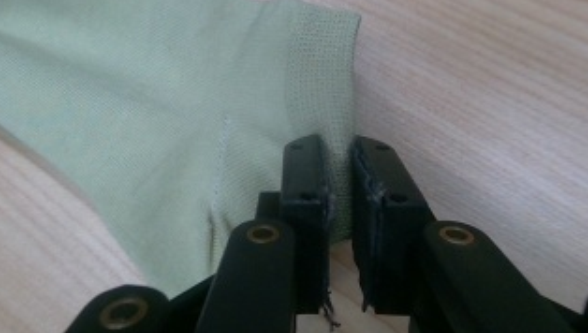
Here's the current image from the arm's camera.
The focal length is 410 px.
distance camera to the cloth @ column 132, row 77 = 13 cm.
the cloth @ column 132, row 77–the spot at pixel column 367, row 38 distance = 8 cm.
the spot at pixel column 246, row 184 camera depth = 11 cm.
